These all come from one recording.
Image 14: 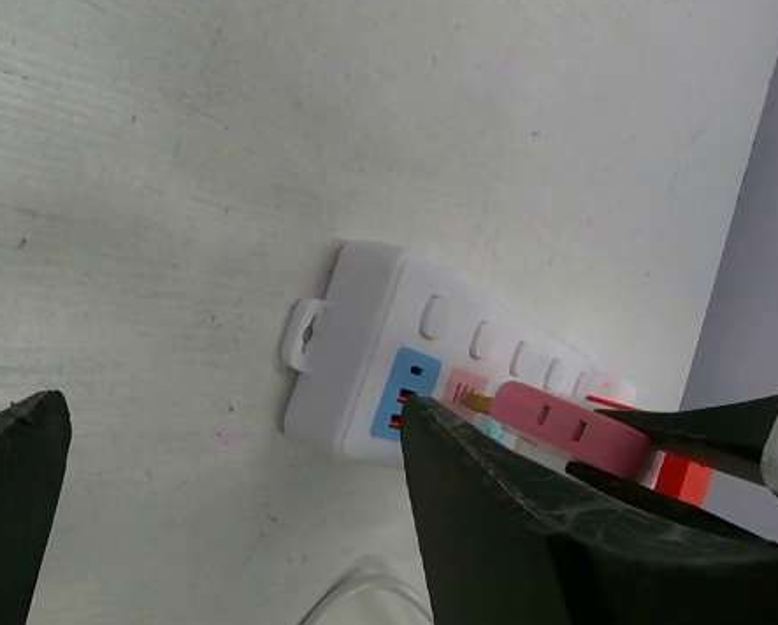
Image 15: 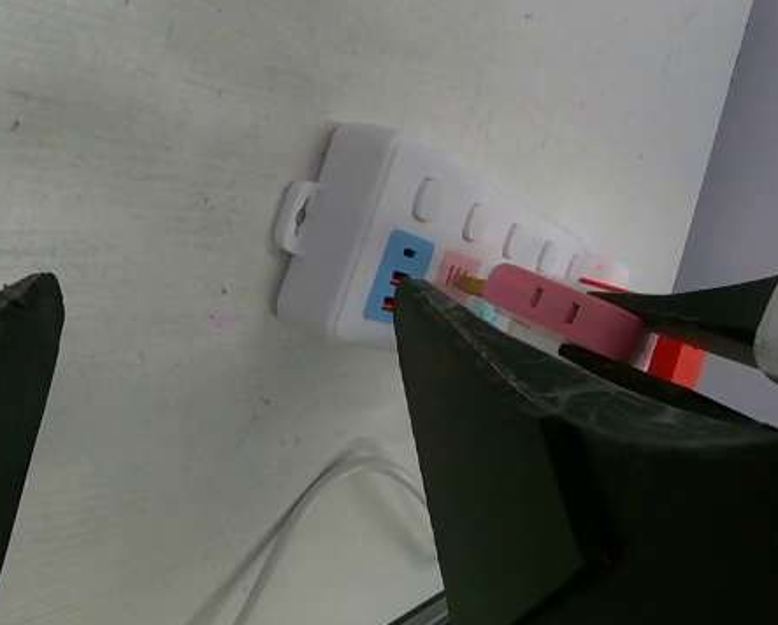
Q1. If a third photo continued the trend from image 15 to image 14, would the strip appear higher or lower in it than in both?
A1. lower

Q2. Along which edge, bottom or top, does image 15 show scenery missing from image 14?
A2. bottom

